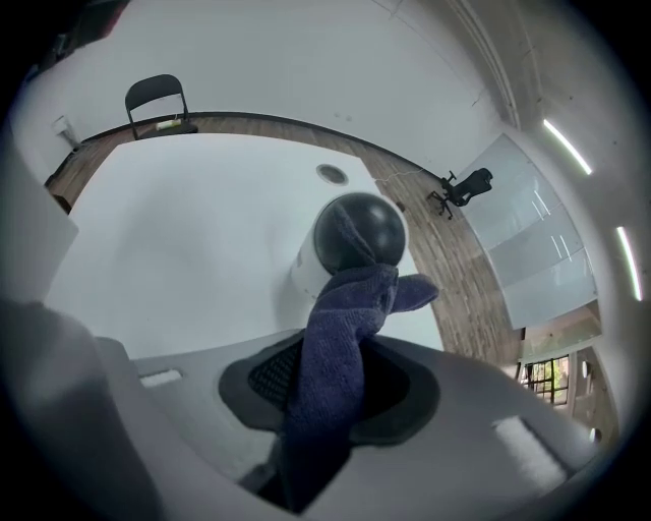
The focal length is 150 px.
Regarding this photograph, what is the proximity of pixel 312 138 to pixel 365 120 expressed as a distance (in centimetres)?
99.8

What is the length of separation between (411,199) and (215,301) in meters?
2.481

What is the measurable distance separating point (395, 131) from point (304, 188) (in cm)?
312.5

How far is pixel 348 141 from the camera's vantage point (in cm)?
218.3

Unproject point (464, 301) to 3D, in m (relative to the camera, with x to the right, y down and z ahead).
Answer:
(1.652, 0.537, 1.486)

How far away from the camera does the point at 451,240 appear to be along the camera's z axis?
2002 millimetres

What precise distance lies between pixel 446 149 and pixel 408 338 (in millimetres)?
4196

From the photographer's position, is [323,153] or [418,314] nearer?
[418,314]

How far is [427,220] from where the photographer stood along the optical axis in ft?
6.387

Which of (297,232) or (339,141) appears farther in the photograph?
(339,141)

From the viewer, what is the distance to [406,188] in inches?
84.57

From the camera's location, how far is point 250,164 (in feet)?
0.692

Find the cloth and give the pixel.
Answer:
(352, 305)

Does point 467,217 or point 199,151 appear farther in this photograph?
point 467,217

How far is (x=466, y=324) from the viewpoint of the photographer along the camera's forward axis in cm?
132.9

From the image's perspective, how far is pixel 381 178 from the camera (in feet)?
6.484

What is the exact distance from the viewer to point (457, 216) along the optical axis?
8.913ft

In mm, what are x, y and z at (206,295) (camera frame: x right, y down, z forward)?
(-112, 35, 119)
